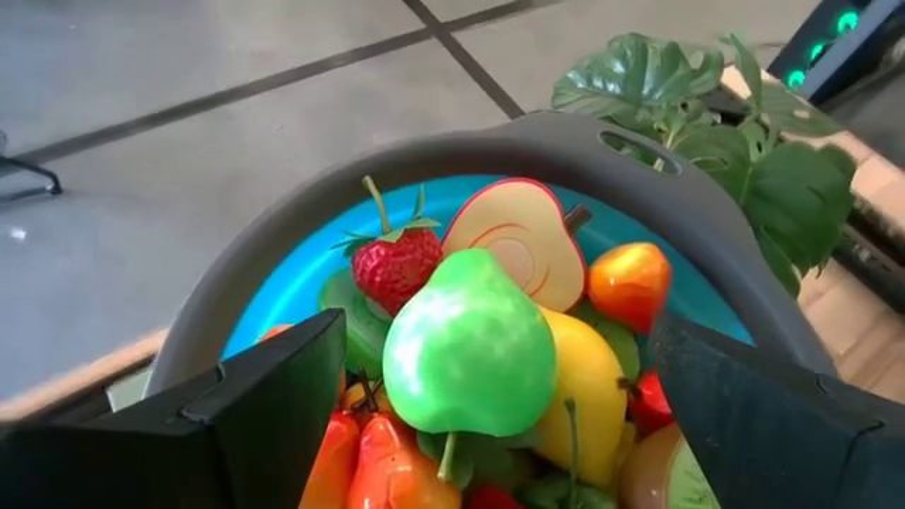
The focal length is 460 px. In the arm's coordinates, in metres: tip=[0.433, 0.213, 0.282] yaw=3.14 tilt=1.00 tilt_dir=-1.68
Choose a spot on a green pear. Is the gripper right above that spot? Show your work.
Green pear: at (467, 352)
Where the gripper would land: (492, 349)
Gap right in the picture ≈ -0.006 m
Gap up in the picture ≈ -0.001 m
Picture right, in the arm's axes = (cos(yaw), sin(yaw)) = (cos(3.14), sin(3.14)) = (-1.000, 0.002)
Picture up, in the arm's axes = (-sin(yaw), cos(yaw)) = (-0.002, -1.000)
Move = gap right × picture right + gap up × picture up = -0.006 × (-1.000, 0.002) + (-0.001) × (-0.002, -1.000) = (0.006, 0.001) m
Goal = tip + move = (0.433, 0.213) + (0.006, 0.001) = (0.439, 0.214) m
Length of the move = √(0.006² + 0.001²) = 0.006 m
Lined up (within 0.02 m)? 0.006 < 0.02, so yes
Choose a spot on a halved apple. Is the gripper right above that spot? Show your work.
Halved apple: at (521, 253)
Where the gripper would land: (492, 349)
Gap right in the picture ≈ 0.019 m
Gap up in the picture ≈ 0.053 m
Picture right, in the arm's axes = (cos(yaw), sin(yaw)) = (cos(3.14), sin(3.14)) = (-1.000, 0.002)
Picture up, in the arm's axes = (-sin(yaw), cos(yaw)) = (-0.002, -1.000)
Move = gap right × picture right + gap up × picture up = 0.019 × (-1.000, 0.002) + 0.053 × (-0.002, -1.000) = (-0.019, -0.053) m
Goal = tip + move = (0.433, 0.213) + (-0.019, -0.053) = (0.414, 0.160) m
Length of the move = √((-0.019)² + (-0.053)²) = 0.056 m
Lined up (within 0.02 m)? 0.056 ≥ 0.02, so no
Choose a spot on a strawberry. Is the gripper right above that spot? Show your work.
Strawberry: at (398, 266)
Where the gripper would land: (492, 349)
Gap right in the picture ≈ -0.025 m
Gap up in the picture ≈ 0.038 m
Picture right, in the arm's axes = (cos(yaw), sin(yaw)) = (cos(3.14), sin(3.14)) = (-1.000, 0.002)
Picture up, in the arm's axes = (-sin(yaw), cos(yaw)) = (-0.002, -1.000)
Move = gap right × picture right + gap up × picture up = -0.025 × (-1.000, 0.002) + 0.038 × (-0.002, -1.000) = (0.025, -0.038) m
Goal = tip + move = (0.433, 0.213) + (0.025, -0.038) = (0.458, 0.175) m
Length of the move = √(0.025² + (-0.038)²) = 0.045 m
Lined up (within 0.02 m)? 0.045 ≥ 0.02, so no
